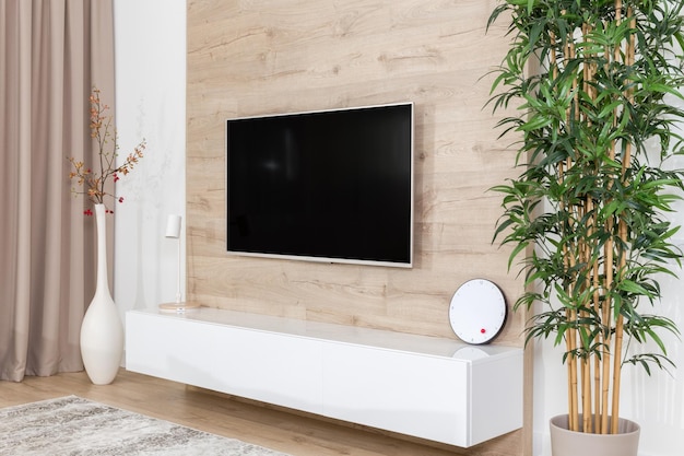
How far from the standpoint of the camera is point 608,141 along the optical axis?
2475 millimetres

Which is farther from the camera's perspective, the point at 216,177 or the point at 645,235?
the point at 216,177

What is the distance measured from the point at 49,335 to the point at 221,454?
2.01 meters

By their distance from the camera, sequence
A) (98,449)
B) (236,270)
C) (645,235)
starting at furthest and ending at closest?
(236,270)
(98,449)
(645,235)

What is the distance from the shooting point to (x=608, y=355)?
267 cm

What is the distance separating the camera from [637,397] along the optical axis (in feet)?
9.87

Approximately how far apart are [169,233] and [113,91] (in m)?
1.24

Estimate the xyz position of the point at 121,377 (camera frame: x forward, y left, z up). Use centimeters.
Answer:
(470, 128, -87)

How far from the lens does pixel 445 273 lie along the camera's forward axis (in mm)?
3385

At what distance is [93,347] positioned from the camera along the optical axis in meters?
4.46

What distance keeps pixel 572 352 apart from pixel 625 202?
1.80 ft

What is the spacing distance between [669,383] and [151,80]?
3.31 metres

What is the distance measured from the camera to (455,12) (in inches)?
132

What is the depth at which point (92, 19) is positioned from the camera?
16.3ft

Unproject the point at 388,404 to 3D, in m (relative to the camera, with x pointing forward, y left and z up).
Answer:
(3.14, -0.18, -0.68)

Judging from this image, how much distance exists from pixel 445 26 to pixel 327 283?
1.29 metres

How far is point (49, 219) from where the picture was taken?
4762 mm

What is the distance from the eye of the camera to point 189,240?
450cm

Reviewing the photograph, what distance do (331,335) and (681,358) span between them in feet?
4.52

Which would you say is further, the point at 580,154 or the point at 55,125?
the point at 55,125

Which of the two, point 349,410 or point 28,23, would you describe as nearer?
point 349,410

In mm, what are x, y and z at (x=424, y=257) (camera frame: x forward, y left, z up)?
(3453, -352, -126)

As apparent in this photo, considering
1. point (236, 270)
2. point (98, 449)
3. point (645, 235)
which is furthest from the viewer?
point (236, 270)
